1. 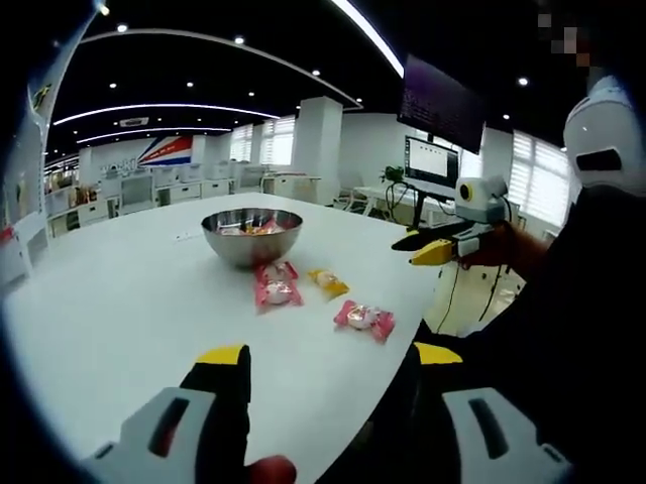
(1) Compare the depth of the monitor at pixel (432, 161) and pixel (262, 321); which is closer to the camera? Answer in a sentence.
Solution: That would be pixel (262, 321).
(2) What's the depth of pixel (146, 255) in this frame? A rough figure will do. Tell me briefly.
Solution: Roughly 370 mm from the viewpoint.
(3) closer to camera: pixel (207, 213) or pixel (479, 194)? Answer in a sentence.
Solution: Pixel (479, 194) is closest.
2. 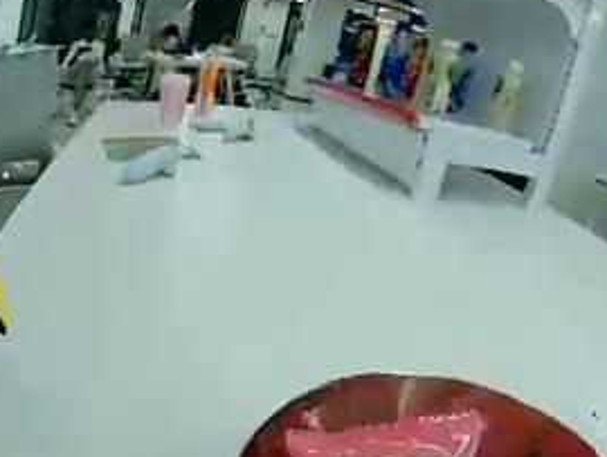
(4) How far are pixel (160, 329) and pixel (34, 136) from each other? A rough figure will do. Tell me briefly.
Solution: Close to 1913 mm.
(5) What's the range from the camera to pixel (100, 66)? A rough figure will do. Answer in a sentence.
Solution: It's roughly 5177 mm from the lens.
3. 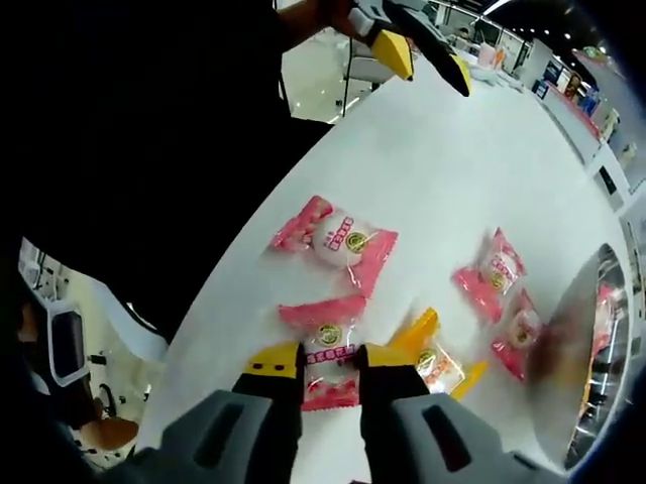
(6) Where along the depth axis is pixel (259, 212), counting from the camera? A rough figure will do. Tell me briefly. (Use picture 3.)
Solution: Approximately 166 mm.
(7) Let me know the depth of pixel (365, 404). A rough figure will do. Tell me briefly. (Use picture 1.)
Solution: Estimated at 161 mm.
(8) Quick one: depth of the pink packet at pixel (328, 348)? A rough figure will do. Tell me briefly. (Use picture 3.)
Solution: About 106 mm.
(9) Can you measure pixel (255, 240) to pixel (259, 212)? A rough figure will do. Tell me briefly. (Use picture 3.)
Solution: Straight line: 26 mm.
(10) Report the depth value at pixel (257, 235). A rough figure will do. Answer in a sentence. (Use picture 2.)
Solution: Pixel (257, 235) sits about 655 mm away.
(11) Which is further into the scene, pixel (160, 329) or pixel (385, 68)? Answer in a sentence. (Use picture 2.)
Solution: Pixel (385, 68) lies farther out.
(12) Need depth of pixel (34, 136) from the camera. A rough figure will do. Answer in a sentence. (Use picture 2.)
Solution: The camera is 1888 mm from pixel (34, 136).
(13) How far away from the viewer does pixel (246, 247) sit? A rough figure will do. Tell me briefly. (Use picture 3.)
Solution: 152 mm, roughly.
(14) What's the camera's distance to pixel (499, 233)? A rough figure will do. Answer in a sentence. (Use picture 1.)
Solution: It's about 244 mm away.
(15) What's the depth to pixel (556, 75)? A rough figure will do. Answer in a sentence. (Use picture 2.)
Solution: I'd say 975 mm.
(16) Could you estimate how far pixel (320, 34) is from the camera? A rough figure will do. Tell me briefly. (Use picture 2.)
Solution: Around 7549 mm.
